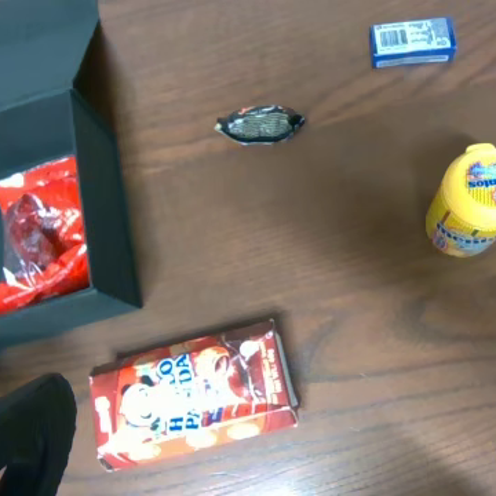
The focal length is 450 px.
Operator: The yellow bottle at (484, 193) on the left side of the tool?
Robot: No
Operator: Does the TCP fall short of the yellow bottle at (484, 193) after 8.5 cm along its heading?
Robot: Yes
